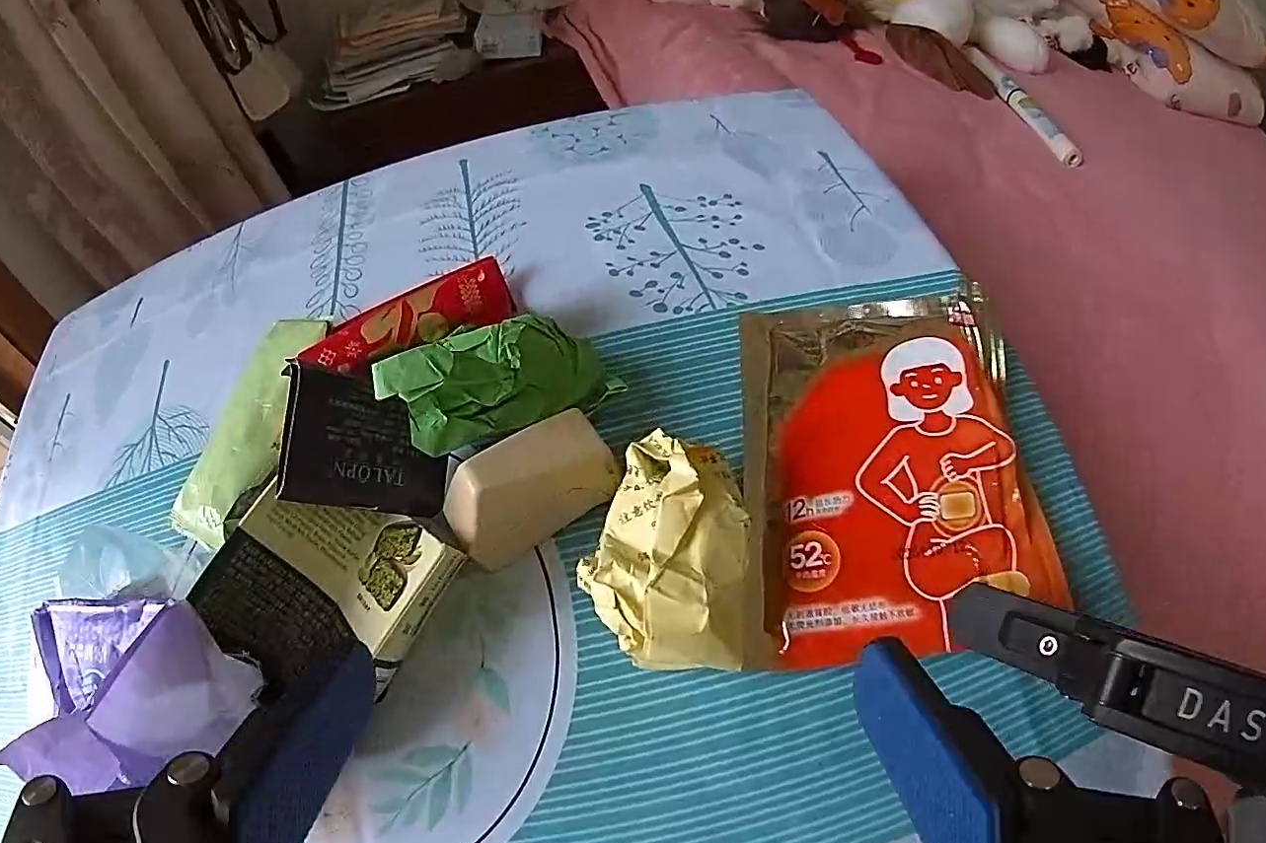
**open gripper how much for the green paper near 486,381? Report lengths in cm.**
Approximately 3.7cm.

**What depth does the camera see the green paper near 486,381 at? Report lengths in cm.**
It's about 19.1cm away.

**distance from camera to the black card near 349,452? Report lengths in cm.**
About 18.3cm.

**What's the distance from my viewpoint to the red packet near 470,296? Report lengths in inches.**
It's roughly 8.8in from the lens.

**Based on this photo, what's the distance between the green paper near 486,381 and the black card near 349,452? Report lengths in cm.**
About 5.0cm.

